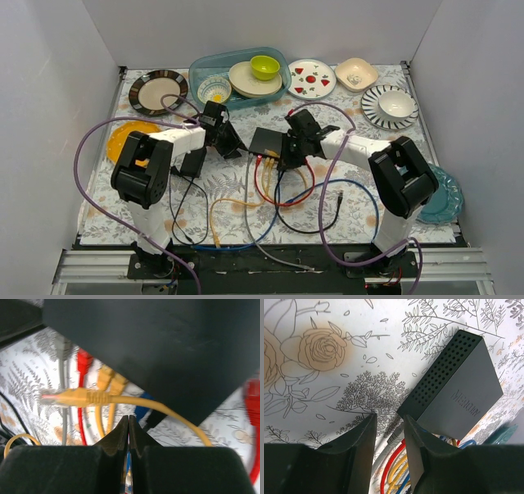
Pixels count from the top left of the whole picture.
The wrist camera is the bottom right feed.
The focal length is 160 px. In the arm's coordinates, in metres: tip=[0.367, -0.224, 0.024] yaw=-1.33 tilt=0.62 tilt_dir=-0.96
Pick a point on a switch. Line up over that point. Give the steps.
Switch: pixel (455, 392)
Spot straight below the gripper: (384, 411)
Error right in the picture ≈ 0.066 m
Error up in the picture ≈ 0.014 m
Picture right, in the arm's axes = (cos(yaw), sin(yaw)) = (cos(-1.33), sin(-1.33)) = (0.238, -0.971)
Picture up, in the arm's axes = (-sin(yaw), cos(yaw)) = (0.971, 0.238)
Move = error right * picture right + error up * picture up = 0.066 * (0.238, -0.971) + 0.014 * (0.971, 0.238) = (0.029, -0.061) m
Target = tip + move = (0.367, -0.224) + (0.029, -0.061) = (0.396, -0.285) m
Distance to move = sqrt(0.029^2 + (-0.061)^2) = 0.068 m
Lined up already (within 0.02 m)? 0.068 >= 0.02, so no
